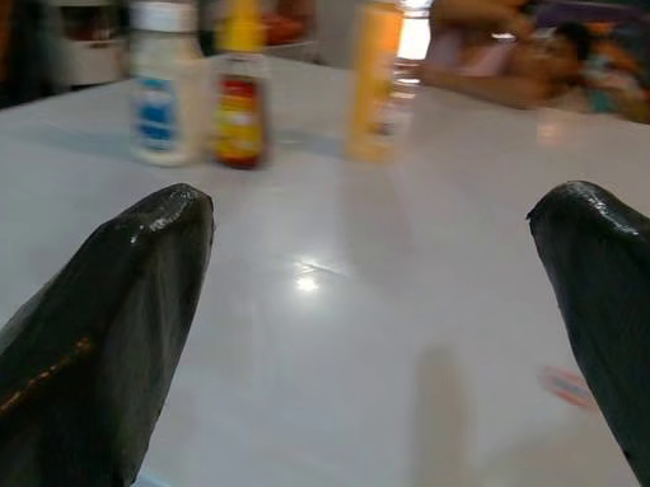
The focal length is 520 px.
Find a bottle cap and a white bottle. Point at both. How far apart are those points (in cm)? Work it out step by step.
Bottle cap: at (168, 17), depth ≈ 41.9 cm
White bottle: at (171, 70), depth ≈ 43.1 cm
Gap across the image ≈ 4.1 cm
Depth gap = 43.1 - 41.9 = 1.2 cm
Distance = sqrt(gap across the image^2 + depth gap^2) = sqrt(4.1^2 + 1.2^2) = 4.3 cm
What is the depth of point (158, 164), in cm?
45.4
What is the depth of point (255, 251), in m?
0.35
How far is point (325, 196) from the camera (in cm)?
43.2
